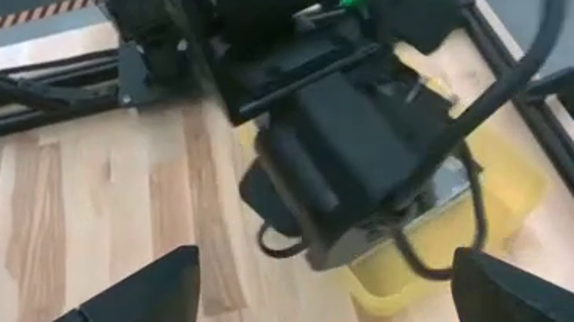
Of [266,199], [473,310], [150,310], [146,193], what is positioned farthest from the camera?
[146,193]

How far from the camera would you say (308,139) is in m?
0.207

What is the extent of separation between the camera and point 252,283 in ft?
1.518

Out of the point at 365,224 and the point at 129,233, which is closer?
the point at 365,224

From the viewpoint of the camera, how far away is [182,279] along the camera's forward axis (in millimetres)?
88

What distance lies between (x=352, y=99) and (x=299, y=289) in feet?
0.943

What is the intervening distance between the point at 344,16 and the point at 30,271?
43.3 cm

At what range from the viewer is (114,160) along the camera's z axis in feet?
1.884

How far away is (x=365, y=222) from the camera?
20.7 centimetres

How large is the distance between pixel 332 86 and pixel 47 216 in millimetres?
440

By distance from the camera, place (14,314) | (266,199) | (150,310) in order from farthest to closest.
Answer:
(14,314), (266,199), (150,310)

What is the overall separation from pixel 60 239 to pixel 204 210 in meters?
0.153

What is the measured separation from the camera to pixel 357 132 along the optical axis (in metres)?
0.199

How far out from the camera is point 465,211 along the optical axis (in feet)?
1.572

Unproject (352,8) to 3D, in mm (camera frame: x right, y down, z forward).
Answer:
(27, -64, 215)

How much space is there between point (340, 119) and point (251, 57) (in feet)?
0.142

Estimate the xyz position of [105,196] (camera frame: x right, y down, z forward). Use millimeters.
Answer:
(-197, 38, 544)

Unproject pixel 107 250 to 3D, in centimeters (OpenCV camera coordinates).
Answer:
(-18.1, 9.1, 50.3)

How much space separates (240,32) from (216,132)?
0.393 metres

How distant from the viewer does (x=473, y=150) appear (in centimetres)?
49.4

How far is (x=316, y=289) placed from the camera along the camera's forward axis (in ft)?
1.485

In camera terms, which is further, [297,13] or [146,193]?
[146,193]

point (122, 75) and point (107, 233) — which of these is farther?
point (122, 75)
